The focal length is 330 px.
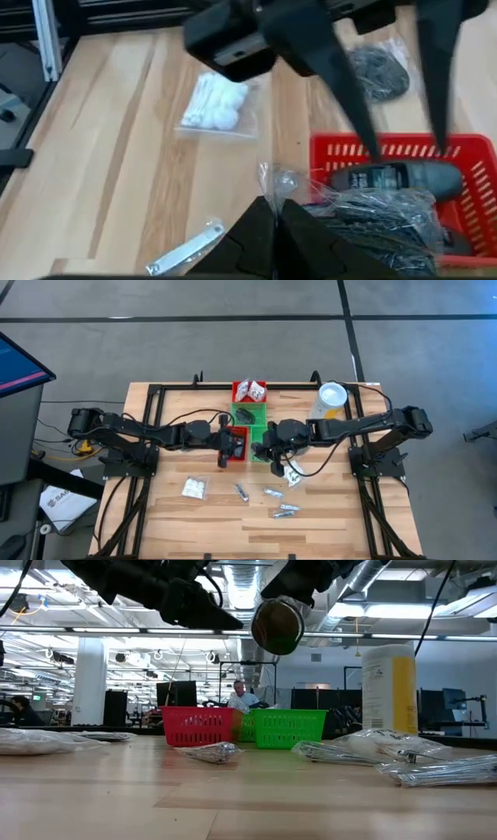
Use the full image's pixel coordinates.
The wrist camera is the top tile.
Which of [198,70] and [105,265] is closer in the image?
[105,265]

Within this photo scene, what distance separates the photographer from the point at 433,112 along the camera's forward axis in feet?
0.42

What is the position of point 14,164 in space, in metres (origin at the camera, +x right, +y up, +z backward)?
(-0.286, -0.030, -0.392)

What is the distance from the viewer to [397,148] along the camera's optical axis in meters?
0.31

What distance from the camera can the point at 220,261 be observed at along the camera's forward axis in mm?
62

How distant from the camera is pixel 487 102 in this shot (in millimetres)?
378

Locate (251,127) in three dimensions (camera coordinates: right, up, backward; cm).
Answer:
(0.3, 1.5, -39.3)

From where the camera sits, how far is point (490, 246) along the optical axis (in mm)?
261

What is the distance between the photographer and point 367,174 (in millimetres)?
303

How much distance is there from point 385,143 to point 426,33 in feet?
0.62

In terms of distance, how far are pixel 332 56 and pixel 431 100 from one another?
0.04 m

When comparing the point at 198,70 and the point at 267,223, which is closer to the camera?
the point at 267,223

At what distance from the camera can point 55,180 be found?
0.38 m

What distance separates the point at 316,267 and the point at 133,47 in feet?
1.72

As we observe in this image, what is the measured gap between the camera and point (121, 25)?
0.55 metres

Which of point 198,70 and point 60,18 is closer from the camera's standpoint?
point 198,70

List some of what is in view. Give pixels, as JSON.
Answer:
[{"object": "clear crinkly wrapper", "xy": [385, 218]}]

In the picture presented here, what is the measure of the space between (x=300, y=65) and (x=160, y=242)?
23.1cm
